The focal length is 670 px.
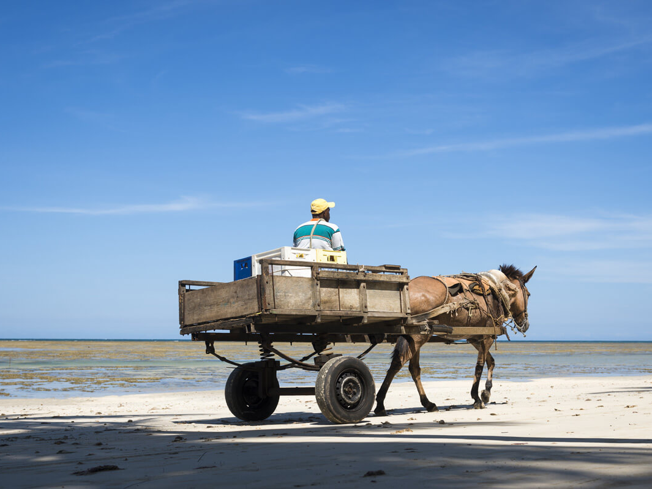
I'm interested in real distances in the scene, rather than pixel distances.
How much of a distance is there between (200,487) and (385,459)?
1.83 m

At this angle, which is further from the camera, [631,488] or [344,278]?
[344,278]

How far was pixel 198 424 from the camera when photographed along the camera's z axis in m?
10.5

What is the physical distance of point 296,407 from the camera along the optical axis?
1361cm

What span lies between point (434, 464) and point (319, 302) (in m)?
3.70

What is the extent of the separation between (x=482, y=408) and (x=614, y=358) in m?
37.7

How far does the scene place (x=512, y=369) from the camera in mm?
31167

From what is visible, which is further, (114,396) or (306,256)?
(114,396)

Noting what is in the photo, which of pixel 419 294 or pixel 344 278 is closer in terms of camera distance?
pixel 344 278

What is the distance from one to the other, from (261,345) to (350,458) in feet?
14.7

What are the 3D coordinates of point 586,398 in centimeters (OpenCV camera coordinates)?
(546, 324, 1402)

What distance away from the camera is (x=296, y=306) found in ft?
29.6

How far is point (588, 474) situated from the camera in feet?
17.0

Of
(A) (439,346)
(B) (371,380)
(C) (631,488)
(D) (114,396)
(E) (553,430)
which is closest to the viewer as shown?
(C) (631,488)

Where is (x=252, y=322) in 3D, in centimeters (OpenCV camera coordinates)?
(-98, 105, 898)

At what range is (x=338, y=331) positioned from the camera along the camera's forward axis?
10.3 m

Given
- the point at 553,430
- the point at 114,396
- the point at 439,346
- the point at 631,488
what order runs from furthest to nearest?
the point at 439,346 → the point at 114,396 → the point at 553,430 → the point at 631,488

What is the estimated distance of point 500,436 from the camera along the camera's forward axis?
7832 millimetres

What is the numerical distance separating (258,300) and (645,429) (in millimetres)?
5041

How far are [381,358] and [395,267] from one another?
111 feet

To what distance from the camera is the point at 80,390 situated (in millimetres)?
19862

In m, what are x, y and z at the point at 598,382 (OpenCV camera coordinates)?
(8.43, 4.29, 20.67)

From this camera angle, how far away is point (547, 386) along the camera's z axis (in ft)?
63.6
